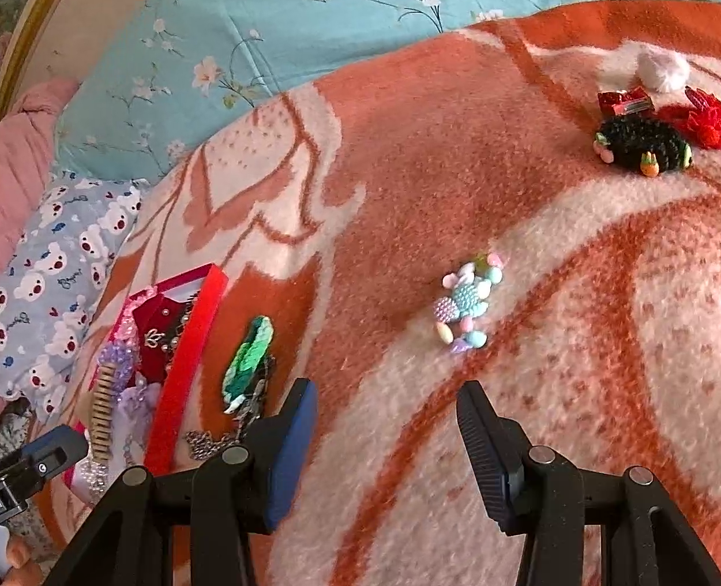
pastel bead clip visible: yes
